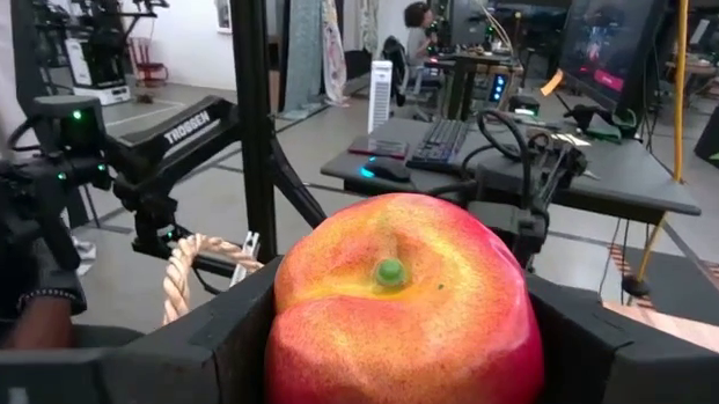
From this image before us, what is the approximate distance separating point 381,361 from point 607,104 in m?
0.802

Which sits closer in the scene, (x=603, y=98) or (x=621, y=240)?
(x=603, y=98)

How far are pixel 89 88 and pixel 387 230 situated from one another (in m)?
5.335

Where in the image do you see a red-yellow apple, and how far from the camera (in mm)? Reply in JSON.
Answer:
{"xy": [401, 314], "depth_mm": 70}

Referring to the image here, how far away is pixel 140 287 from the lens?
70.62 inches

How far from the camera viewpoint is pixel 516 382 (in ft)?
0.222

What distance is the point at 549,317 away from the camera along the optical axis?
75 mm

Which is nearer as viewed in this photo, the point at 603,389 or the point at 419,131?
the point at 603,389

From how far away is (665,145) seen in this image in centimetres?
430.7

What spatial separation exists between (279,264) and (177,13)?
18.304 feet

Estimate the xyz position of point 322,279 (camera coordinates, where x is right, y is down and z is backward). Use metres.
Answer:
(-0.008, 0.017, -0.081)

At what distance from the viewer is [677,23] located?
69.7 cm

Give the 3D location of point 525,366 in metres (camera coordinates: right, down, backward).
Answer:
(0.031, 0.031, -0.069)

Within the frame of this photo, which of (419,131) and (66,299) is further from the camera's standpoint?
(419,131)

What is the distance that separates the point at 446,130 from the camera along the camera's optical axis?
1.169m

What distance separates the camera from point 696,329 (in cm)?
60.2

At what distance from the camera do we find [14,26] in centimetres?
154.1

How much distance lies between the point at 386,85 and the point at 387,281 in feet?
10.022
